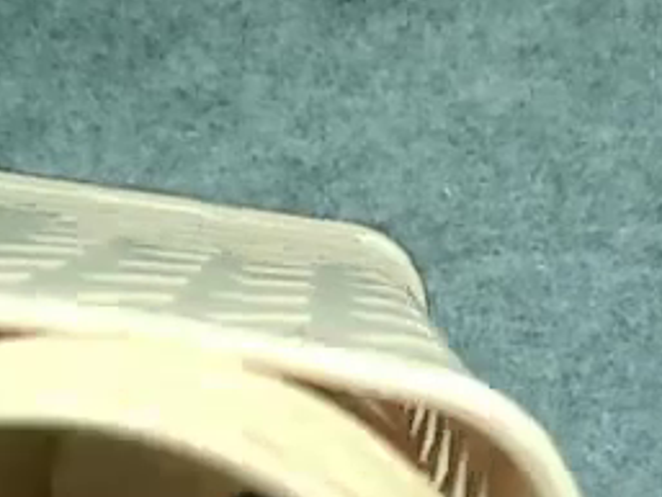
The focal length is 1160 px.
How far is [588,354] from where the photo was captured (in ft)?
0.844

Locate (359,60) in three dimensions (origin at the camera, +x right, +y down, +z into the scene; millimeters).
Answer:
(6, -40, 253)

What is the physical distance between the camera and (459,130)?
0.254m

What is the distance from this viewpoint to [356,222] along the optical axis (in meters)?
0.255

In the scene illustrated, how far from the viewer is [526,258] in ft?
0.841

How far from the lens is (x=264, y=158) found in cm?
25.4

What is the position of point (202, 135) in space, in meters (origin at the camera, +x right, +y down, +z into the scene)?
(-0.028, -0.024, 0.253)

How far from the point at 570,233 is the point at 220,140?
0.261 feet

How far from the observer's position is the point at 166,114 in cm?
25.3

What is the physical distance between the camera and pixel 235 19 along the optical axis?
252 mm

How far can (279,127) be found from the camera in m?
0.254

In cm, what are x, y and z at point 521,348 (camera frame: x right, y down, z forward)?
(4.3, 2.2, 25.7)

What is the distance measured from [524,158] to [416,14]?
0.128 feet

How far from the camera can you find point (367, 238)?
0.835 feet

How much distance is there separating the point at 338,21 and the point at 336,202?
0.126 ft
